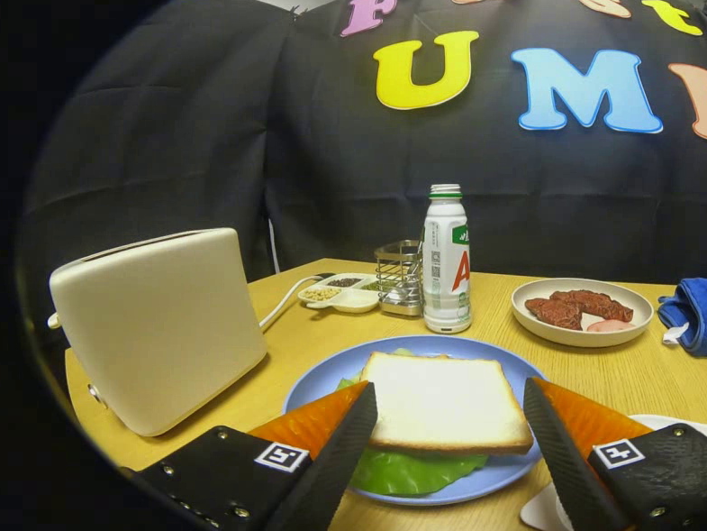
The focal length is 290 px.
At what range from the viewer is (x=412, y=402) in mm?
158

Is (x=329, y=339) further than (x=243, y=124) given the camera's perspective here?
No

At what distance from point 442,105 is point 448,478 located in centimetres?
81.3

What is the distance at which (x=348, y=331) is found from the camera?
39.2 cm

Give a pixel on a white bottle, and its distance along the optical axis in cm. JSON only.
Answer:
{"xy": [447, 261], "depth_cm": 32.2}

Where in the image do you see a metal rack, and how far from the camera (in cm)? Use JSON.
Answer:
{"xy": [399, 277], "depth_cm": 42.1}

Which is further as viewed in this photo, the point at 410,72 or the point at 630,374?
the point at 410,72

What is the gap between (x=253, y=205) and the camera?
3.452 feet

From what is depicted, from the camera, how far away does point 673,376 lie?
0.13 meters

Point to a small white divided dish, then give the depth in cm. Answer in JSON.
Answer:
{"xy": [338, 293], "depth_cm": 50.6}

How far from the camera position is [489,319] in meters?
0.37

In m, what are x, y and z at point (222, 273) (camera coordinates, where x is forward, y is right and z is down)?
(0.268, -0.129, 0.008)

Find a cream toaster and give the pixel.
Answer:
[157,324]

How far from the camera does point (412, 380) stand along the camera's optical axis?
0.18 meters

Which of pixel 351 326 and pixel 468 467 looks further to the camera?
pixel 351 326

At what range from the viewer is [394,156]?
2.413ft

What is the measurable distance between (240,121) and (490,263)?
3.352ft

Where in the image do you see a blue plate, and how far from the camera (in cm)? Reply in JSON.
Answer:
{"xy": [314, 388], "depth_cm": 23.3}

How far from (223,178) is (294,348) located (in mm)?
836

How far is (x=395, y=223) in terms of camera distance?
77.6 cm

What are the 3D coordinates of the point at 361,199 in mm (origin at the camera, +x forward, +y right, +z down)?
(825, 16, -212)

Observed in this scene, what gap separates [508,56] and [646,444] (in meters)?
0.88
